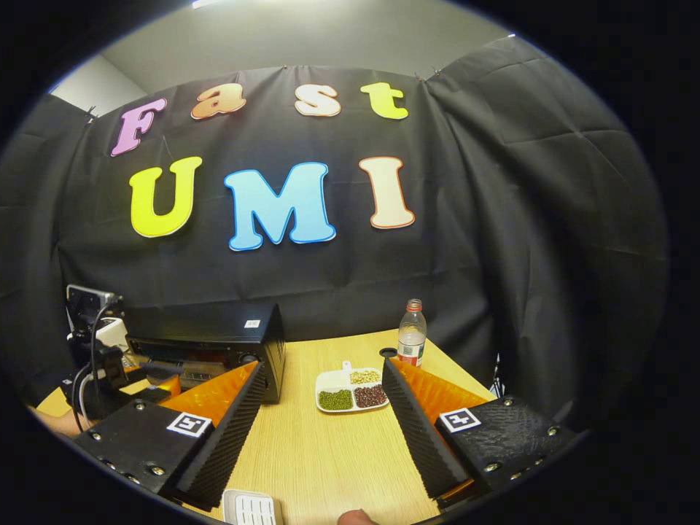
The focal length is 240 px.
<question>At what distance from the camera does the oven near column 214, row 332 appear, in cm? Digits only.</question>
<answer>37.5</answer>
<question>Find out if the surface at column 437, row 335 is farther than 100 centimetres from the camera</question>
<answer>No</answer>
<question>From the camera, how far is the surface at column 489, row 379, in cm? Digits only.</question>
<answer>77.8</answer>
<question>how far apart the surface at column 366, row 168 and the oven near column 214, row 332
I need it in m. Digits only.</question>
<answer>0.740</answer>
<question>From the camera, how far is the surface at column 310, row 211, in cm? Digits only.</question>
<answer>72.8</answer>
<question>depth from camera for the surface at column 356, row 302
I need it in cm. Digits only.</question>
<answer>74.8</answer>
